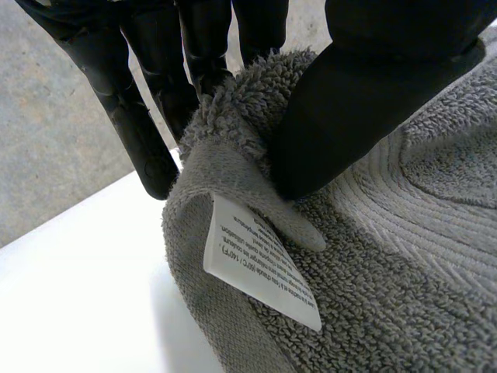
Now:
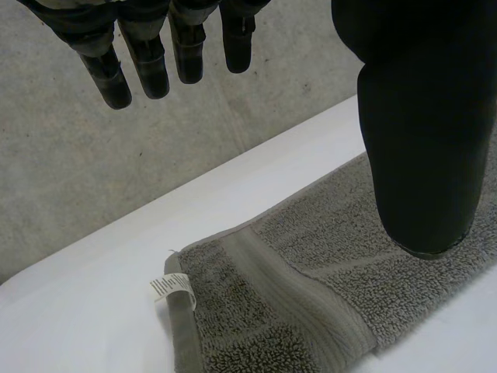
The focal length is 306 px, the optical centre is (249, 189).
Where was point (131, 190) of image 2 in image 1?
[107, 157]
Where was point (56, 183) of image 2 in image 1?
[4, 150]
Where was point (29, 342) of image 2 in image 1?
out of view
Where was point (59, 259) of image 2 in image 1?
[17, 249]
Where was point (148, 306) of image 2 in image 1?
[152, 303]
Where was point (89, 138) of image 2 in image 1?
[45, 89]
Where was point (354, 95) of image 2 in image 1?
hidden
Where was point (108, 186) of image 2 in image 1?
[76, 153]
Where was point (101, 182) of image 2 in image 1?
[66, 147]
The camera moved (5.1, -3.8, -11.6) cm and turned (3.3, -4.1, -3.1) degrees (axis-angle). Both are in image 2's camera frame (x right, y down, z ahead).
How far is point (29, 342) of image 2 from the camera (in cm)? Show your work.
Match in image 1: out of view, so can't triangulate
Depth by eye ≈ 34.6 cm
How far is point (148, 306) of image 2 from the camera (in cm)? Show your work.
Match in image 1: (152, 303)
Lens distortion: small
Corrected for the turn = (152, 303) rotated by (-3.3, 4.1, 3.1) degrees = (167, 316)
Parallax in x = 167 - 148 = 19 px
Pixels from centre = 167 - 249 = -82 px
Depth = (focal length × move right - pixels from centre × move ahead) / parallax = (306 × 5.1 - (-82) × (-11.6)) / 19 = (1560.6 - 951.2) / 19 = 609.4 / 19 = 32.1 cm
